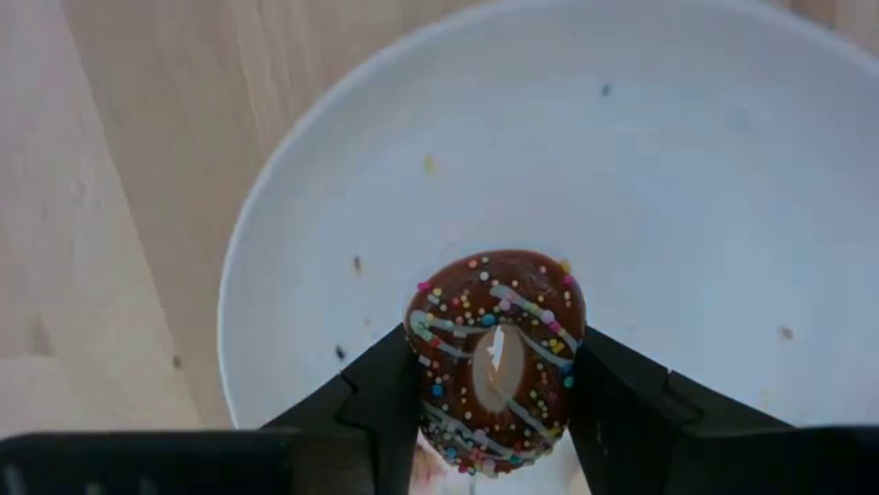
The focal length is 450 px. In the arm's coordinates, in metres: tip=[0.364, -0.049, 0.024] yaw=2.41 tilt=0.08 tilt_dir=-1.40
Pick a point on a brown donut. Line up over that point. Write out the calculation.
Brown donut: at (495, 360)
Spot straight below the gripper: (484, 329)
Error right in the image ~ 0.002 m
Error up in the image ~ 0.006 m (measured parallel to the ground, though from here the point appears below the landing spot)
Image right, in the arm's axes = (cos(yaw), sin(yaw)) = (cos(2.41), sin(2.41)) = (-0.744, 0.668)
Image up, in the arm's axes = (-sin(yaw), cos(yaw)) = (-0.668, -0.744)
Move = error right * image right + error up * image up = 0.002 * (-0.744, 0.668) + 0.006 * (-0.668, -0.744) = (-0.005, -0.003) m
Target = tip + move = (0.364, -0.049) + (-0.005, -0.003) = (0.359, -0.052) m
Distance to move = sqrt((-0.005)**2 + (-0.003)**2) = 0.006 m
Lined up already (within 0.02 m)? 0.006 < 0.02, so yes
